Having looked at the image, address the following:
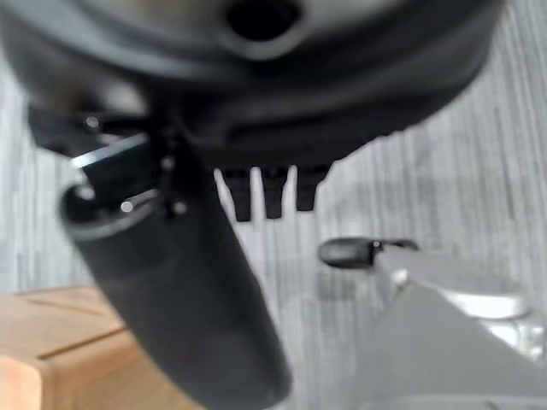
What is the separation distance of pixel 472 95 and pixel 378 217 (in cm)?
33.9

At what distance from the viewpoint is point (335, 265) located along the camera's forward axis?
0.537 meters

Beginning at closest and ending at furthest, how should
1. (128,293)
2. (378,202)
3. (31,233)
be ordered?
1. (128,293)
2. (378,202)
3. (31,233)

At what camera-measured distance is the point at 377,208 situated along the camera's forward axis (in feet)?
1.971

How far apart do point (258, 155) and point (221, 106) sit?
0.018 m

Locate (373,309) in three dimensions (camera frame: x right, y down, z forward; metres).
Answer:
(0.229, 0.219, 0.587)

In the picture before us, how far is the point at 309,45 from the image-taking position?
0.046 meters

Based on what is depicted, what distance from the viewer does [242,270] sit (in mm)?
75

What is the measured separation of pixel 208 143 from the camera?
6.0 centimetres

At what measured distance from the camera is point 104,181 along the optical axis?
56 mm

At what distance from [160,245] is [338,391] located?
699mm

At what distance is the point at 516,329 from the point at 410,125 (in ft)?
0.847

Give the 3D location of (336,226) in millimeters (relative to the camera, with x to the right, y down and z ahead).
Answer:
(154, 31, 620)

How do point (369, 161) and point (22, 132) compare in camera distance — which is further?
point (22, 132)

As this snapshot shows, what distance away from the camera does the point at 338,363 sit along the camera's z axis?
23.63 inches

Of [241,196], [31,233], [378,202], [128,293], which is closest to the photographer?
[128,293]

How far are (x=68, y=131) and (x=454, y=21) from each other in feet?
0.269

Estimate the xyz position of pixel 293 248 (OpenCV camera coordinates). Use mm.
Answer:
(53, 88, 645)

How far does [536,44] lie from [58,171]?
140.7 cm

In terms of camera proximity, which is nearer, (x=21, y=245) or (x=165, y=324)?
(x=165, y=324)

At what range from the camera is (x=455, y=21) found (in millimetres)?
47

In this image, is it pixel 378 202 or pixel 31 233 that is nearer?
pixel 378 202

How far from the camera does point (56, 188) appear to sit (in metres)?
0.921
